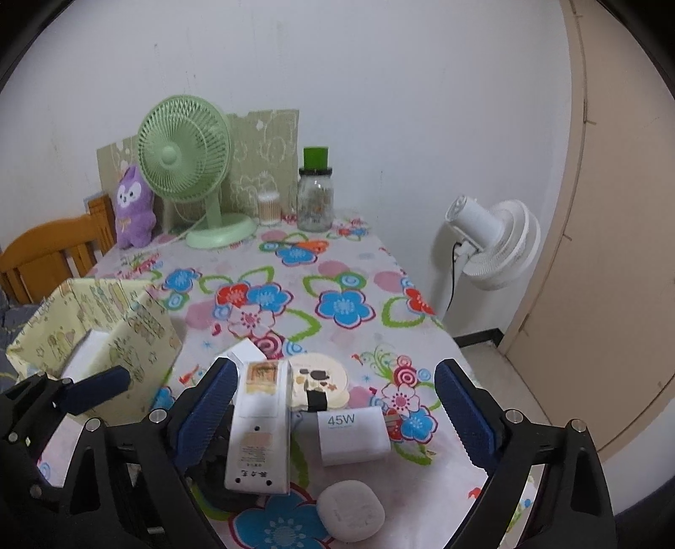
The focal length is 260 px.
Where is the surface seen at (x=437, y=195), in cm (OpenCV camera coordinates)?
(31.4, -28.9, 72.2)

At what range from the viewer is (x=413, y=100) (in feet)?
1.779

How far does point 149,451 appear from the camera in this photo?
4.8 centimetres

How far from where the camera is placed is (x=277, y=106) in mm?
509

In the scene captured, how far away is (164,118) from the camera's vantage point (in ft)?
1.010

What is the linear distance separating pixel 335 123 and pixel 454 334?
1039 millimetres

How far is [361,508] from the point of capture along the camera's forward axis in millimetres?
138

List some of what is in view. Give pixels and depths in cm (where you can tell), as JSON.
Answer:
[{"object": "flowered tabletop", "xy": [359, 270], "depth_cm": 44.3}, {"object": "pale pebble-shaped case", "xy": [350, 515]}, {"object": "long white box", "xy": [260, 422], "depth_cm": 17.4}, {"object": "round cream disc", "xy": [321, 378], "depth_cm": 24.9}]

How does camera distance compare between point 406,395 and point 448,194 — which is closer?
point 406,395

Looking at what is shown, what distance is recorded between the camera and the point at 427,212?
0.750 meters

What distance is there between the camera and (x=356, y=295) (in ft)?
1.256

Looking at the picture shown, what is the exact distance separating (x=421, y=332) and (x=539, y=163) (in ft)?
3.091

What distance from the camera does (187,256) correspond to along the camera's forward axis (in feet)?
1.554

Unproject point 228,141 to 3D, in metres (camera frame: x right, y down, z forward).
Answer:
(-0.184, -0.253, 0.366)

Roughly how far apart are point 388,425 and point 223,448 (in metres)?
0.150

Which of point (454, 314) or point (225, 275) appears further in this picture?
point (454, 314)

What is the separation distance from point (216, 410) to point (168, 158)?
1.475 feet

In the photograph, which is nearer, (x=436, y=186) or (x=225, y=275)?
(x=225, y=275)
